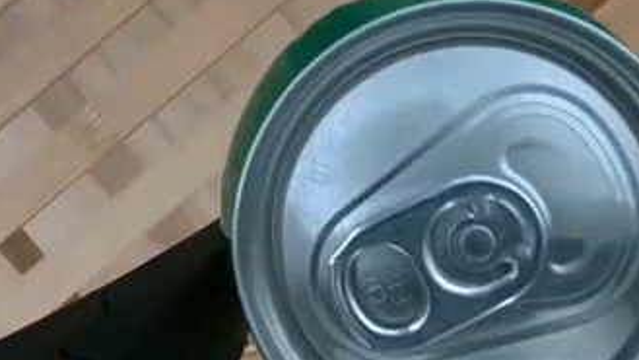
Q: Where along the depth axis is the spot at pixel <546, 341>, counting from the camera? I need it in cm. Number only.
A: 8.2
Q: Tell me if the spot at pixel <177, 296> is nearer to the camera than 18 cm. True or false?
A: True
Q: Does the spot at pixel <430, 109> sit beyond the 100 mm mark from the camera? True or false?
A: False
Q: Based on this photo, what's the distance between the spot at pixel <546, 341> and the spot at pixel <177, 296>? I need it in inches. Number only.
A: 1.9
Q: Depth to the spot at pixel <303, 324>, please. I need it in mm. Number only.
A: 86
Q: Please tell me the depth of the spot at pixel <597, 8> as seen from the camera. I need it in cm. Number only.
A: 18.0
